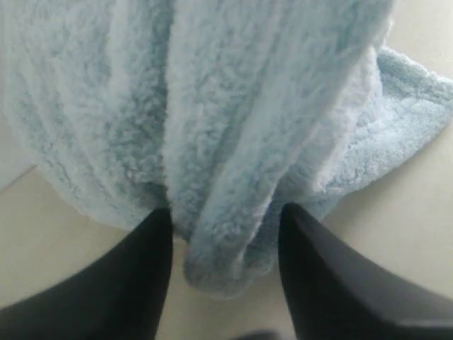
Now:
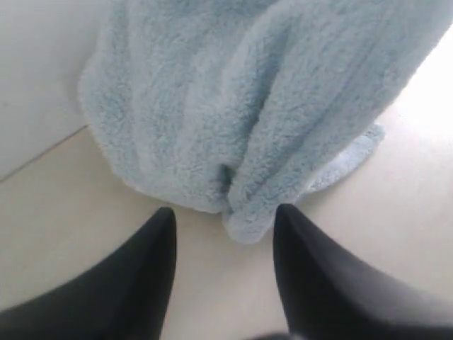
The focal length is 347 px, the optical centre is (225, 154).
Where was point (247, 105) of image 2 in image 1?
[153, 89]
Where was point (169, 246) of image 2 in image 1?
on the gripper
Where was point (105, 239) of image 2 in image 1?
hidden
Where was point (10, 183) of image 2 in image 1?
out of view
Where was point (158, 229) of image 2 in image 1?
on the gripper
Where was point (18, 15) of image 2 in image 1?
out of view
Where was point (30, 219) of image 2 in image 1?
out of view
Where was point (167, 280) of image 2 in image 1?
on the gripper
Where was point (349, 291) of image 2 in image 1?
on the gripper
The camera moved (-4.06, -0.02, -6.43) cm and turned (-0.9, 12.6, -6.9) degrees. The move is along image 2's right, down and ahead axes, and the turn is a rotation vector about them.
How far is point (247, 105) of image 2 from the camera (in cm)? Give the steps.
In image 1: (153, 89)
Lens distortion: small
Corrected for the turn = (153, 89) rotated by (0.9, -12.6, 6.9) degrees = (78, 65)
Shift in x = 78 − 247 = -169 px
Pixels from centre = 78 − 225 = -147 px
Depth = (focal length × move right − pixels from centre × move ahead) ÷ shift = (347 × (-4.06) − (-147) × (-6.43)) ÷ (-169) = (-1408.82 − 945.21) ÷ (-169) = -2354.03 ÷ (-169) = 13.9 cm
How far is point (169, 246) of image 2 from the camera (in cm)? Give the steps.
In image 1: it moves with the camera, so can't triangulate
Estimated depth ≈ 10.3 cm
